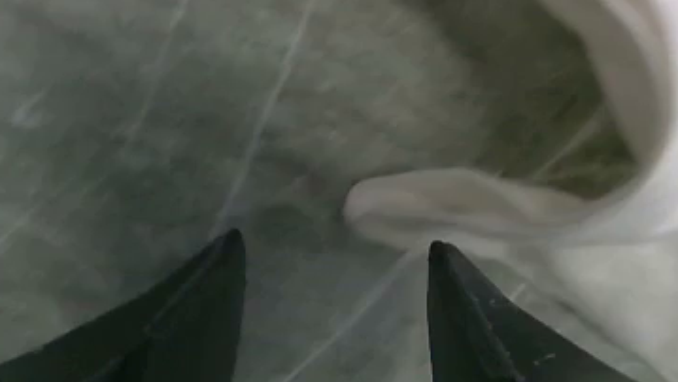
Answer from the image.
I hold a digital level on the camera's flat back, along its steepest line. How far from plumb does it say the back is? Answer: 63 deg
